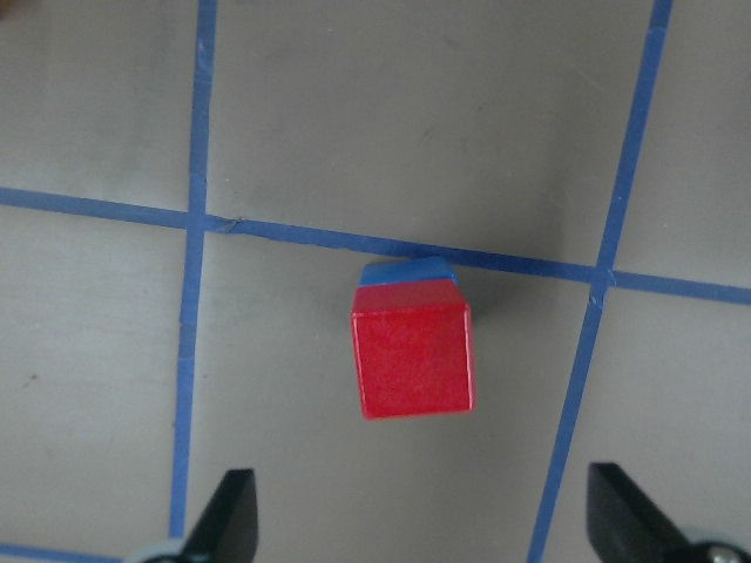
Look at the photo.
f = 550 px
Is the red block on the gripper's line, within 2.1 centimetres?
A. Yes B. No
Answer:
B
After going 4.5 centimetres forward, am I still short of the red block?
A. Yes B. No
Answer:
A
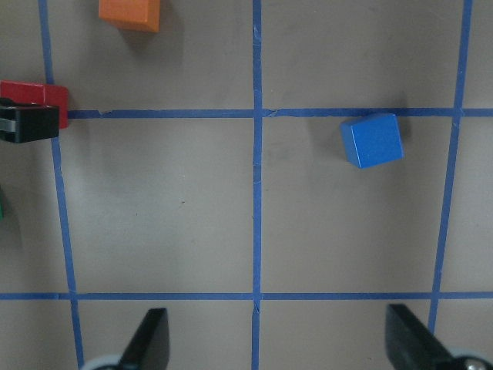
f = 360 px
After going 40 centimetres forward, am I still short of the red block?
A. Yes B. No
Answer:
B
